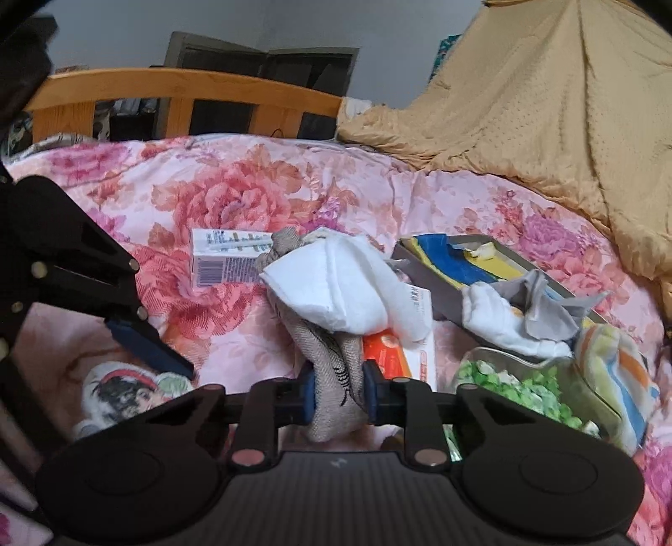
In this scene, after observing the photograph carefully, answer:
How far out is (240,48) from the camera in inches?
61.18

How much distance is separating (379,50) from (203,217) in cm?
147.0

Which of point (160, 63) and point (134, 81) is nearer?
point (134, 81)

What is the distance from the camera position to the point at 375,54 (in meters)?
1.217

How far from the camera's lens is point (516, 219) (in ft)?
1.742

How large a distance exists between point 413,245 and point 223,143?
26.3 cm

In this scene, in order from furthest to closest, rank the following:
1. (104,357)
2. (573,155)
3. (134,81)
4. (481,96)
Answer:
(481,96) → (573,155) → (134,81) → (104,357)

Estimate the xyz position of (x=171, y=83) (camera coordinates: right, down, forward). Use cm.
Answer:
(-30.0, -37.1, 40.1)

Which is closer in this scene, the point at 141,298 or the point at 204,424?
the point at 204,424

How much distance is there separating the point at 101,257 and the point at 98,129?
1.806m

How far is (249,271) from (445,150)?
64.2cm

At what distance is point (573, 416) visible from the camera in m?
0.171

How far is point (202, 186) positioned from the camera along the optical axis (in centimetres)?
29.4

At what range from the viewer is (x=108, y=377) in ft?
0.394

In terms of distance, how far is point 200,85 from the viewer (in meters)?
0.441

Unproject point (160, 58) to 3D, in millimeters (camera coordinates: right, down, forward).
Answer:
(-1162, -1505, 1328)

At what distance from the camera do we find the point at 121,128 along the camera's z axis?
1.316m

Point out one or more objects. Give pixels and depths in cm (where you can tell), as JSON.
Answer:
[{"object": "striped towel", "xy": [618, 370]}, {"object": "cushion", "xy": [122, 391], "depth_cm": 12.1}, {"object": "tan blanket", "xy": [546, 104], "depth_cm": 60.0}, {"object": "beige patterned sock", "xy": [332, 370], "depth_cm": 13.7}, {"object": "white barcode box", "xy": [223, 255], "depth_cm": 24.7}, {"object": "grey tray", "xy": [424, 268], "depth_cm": 32.4}]
